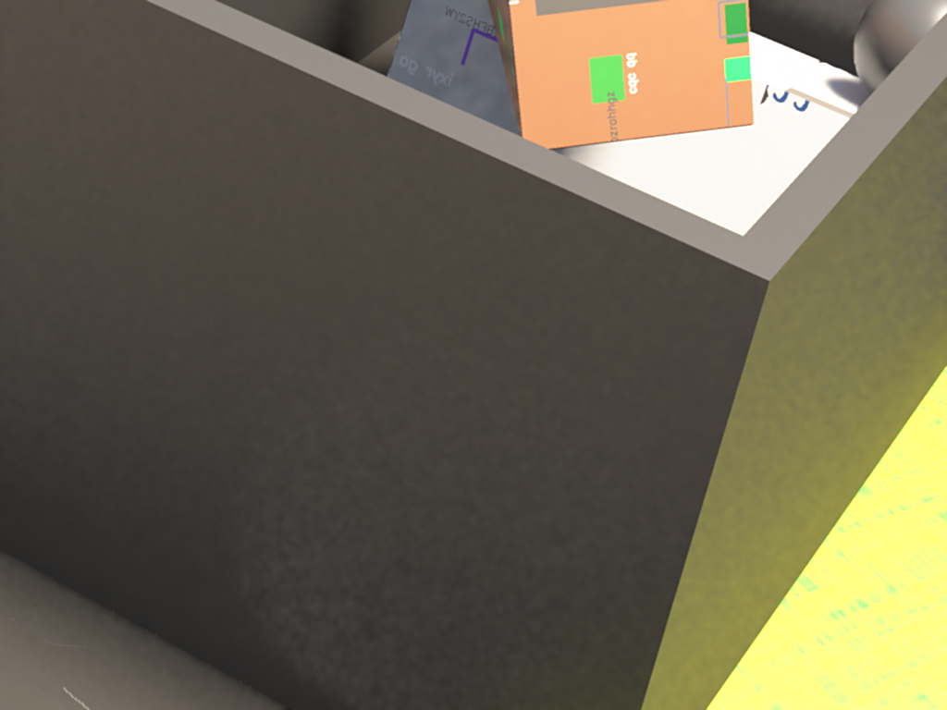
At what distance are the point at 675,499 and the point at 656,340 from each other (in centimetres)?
4.7

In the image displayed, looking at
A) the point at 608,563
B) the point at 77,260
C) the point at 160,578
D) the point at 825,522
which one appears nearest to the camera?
the point at 608,563

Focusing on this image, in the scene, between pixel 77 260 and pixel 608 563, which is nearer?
pixel 608 563

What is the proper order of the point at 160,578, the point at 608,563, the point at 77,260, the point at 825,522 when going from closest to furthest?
the point at 608,563
the point at 77,260
the point at 160,578
the point at 825,522

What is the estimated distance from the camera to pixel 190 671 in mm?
726

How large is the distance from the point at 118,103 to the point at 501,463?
142 millimetres

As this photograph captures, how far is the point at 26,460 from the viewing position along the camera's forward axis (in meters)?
0.724

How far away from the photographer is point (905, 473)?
2.816 ft

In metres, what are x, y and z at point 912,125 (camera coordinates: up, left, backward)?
(0.062, -0.118, -0.630)

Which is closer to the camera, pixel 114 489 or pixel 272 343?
pixel 272 343

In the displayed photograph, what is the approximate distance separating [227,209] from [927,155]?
7.94 inches

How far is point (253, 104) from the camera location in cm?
60.6

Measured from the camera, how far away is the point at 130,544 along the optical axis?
28.29 inches

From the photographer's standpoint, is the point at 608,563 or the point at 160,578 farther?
the point at 160,578

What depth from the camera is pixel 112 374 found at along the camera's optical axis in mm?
685

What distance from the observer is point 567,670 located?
65.1 centimetres

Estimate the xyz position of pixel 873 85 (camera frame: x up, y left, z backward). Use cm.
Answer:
(10.1, -14.9, -87.2)

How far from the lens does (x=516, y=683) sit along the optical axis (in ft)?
2.177

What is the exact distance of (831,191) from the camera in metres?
0.588

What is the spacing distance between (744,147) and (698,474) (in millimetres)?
316

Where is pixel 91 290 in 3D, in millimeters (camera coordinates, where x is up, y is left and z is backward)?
(18, 110, -671)

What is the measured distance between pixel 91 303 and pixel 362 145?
0.396 ft

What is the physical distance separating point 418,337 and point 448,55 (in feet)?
1.087
